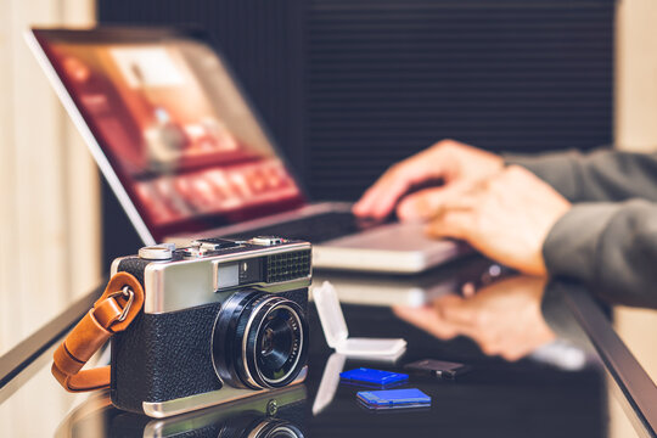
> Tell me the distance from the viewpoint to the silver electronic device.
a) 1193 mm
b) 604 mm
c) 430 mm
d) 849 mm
a
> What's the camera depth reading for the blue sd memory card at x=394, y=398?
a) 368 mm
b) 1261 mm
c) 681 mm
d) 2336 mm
c
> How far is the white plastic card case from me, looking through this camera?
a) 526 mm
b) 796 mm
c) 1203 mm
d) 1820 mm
b
